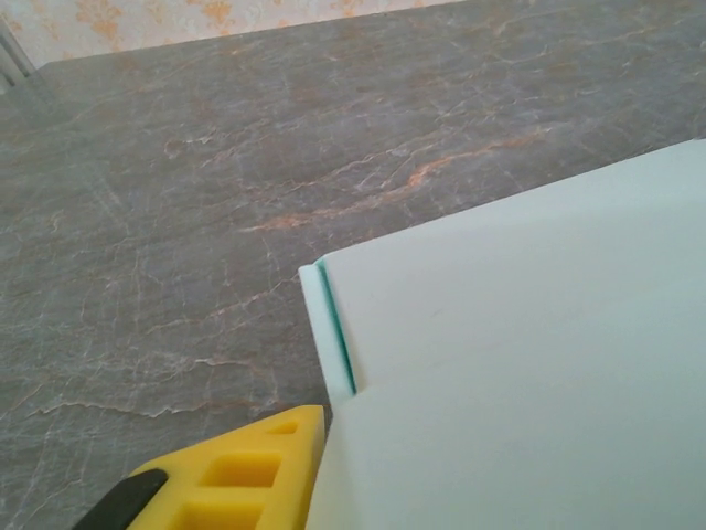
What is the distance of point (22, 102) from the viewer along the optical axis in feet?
1.450

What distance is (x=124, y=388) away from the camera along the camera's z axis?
17.6 cm

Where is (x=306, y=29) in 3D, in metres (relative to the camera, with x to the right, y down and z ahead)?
(-0.042, -0.239, 0.436)

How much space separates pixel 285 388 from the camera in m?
0.163

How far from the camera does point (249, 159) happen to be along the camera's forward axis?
0.280m

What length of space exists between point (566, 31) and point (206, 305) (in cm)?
33.0

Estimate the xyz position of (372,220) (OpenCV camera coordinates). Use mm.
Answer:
(12, -23, 219)

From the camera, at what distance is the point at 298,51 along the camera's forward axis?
0.398 m

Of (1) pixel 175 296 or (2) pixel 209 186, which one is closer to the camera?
(1) pixel 175 296

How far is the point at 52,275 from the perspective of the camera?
0.772 feet

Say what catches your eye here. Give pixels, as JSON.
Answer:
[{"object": "paper box", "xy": [530, 331]}]

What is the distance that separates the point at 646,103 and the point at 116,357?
12.13 inches

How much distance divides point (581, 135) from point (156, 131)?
296 mm

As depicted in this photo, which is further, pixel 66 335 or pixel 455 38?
pixel 455 38

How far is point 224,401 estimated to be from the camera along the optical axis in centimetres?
16.4

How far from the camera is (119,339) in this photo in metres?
0.194

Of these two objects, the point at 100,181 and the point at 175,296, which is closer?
the point at 175,296

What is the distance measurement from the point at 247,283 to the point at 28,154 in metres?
0.277
